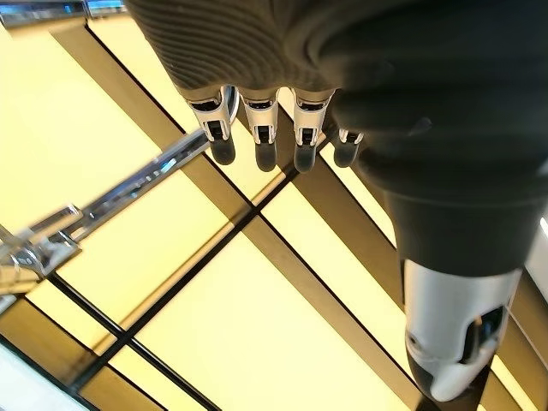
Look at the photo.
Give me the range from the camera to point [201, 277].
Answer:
About 35.7 in.
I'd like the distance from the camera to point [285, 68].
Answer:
About 2.8 in.
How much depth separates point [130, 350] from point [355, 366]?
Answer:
About 14.8 in.
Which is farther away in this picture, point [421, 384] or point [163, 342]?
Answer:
Point [163, 342].
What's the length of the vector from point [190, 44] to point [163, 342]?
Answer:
About 39.2 in.
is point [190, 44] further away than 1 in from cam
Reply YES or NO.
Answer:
YES.
